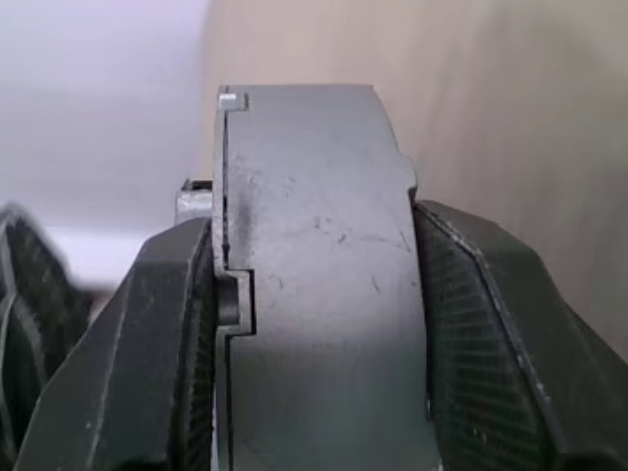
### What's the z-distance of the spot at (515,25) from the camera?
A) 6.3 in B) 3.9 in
A) 6.3 in

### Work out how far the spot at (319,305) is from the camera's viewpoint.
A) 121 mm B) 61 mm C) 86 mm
C) 86 mm

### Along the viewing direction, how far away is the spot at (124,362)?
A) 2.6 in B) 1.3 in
A) 2.6 in

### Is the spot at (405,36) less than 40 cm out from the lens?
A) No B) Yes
B) Yes

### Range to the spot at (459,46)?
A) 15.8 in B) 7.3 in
B) 7.3 in

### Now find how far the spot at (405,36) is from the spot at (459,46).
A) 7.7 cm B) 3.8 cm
B) 3.8 cm

